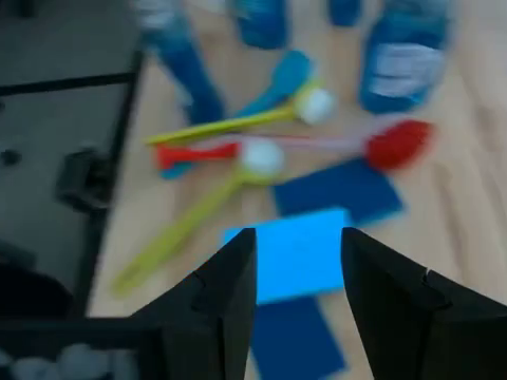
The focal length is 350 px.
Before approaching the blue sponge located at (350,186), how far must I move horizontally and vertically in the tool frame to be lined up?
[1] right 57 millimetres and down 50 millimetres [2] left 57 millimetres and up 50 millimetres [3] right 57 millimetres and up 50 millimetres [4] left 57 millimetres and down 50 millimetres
[1] right 57 millimetres and down 50 millimetres
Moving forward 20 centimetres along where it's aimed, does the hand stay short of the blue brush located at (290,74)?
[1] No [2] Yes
[2] Yes
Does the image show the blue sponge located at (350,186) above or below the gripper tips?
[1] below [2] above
[2] above
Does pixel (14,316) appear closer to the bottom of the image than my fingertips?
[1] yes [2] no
[1] yes
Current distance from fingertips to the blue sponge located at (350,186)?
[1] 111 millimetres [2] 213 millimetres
[2] 213 millimetres
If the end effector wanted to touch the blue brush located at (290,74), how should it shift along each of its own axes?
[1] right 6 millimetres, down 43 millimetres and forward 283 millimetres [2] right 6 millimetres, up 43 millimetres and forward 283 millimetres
[2] right 6 millimetres, up 43 millimetres and forward 283 millimetres
